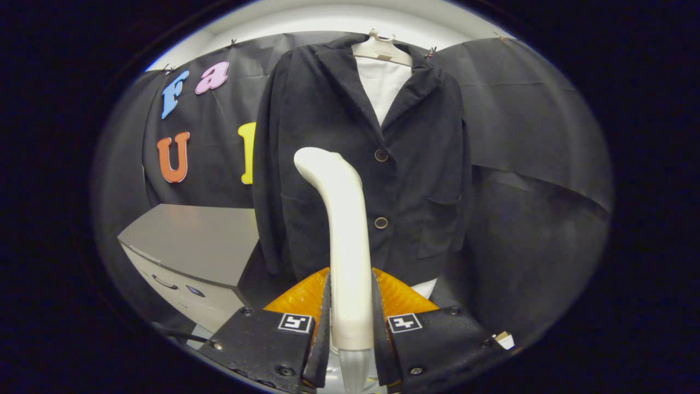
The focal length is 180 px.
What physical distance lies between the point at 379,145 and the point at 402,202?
0.113 metres

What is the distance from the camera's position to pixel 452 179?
0.300 m

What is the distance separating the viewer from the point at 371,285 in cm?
10.9

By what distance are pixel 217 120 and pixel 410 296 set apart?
95.2 cm

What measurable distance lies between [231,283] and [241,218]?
0.897ft

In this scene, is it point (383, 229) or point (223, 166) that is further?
point (223, 166)

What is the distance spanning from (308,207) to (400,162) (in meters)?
0.164

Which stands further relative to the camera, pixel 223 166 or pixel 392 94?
pixel 223 166

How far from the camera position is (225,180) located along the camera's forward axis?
665 millimetres

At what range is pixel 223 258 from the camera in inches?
9.92

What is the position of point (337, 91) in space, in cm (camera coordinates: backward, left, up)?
(-21.8, 2.6, 18.8)

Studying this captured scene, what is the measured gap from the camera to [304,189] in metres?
0.254

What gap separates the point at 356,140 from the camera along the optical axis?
246 millimetres

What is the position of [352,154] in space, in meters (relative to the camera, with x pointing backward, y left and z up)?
(-0.250, 0.004, 0.076)

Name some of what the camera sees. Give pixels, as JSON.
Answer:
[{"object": "pale band", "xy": [339, 14]}]

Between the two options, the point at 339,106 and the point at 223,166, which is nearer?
the point at 339,106

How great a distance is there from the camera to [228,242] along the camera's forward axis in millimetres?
306

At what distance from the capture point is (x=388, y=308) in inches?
3.19
